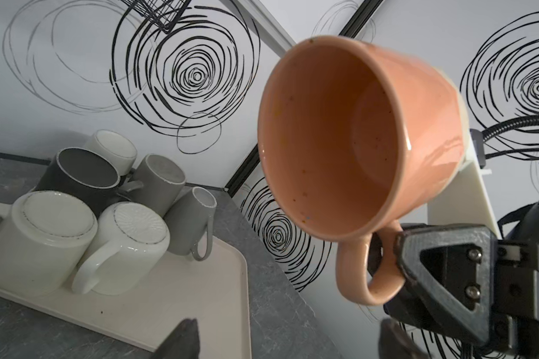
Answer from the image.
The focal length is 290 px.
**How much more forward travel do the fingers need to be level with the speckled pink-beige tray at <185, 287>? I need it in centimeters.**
28.9

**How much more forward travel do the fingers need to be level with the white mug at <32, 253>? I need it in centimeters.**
17.1

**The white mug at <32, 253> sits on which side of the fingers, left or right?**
left

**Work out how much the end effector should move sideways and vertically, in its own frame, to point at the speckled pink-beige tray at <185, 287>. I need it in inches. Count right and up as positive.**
(-6.6, -11.8)

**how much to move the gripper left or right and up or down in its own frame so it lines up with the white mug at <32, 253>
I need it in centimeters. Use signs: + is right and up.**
(-26.0, -12.2)

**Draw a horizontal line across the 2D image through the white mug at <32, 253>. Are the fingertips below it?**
yes

